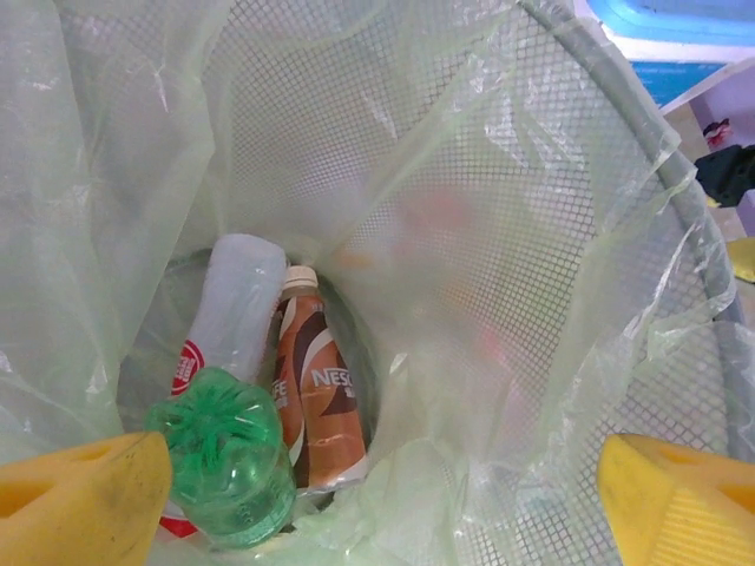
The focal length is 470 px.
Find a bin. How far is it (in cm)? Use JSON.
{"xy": [467, 162], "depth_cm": 20.3}
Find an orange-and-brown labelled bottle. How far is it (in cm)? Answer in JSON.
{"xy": [313, 388], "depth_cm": 31.7}
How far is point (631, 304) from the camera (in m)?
0.153
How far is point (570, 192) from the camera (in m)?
0.175
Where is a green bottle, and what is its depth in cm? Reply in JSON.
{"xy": [234, 489], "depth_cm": 21.4}
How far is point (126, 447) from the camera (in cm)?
7.9
